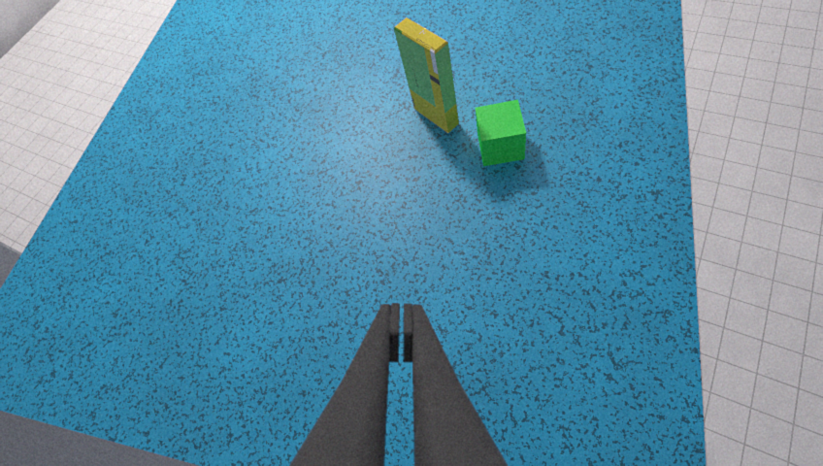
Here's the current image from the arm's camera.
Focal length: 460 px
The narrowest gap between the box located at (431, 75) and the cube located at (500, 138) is 17 millimeters.
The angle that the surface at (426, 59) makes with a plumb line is 0 degrees.
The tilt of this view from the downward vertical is 29 degrees.
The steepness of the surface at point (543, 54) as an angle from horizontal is 0 degrees.
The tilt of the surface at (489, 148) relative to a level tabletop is 90 degrees.
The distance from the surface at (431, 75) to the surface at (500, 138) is 60 millimeters.
